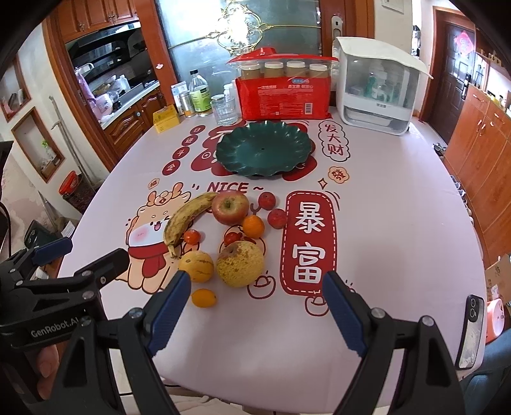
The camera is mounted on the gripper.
Q: Give the 3D coordinates of the red apple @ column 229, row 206 relative to the camera origin, in inches, with the axis convention x right, y down, z forward.
A: (-1.7, -0.8, 12.7)
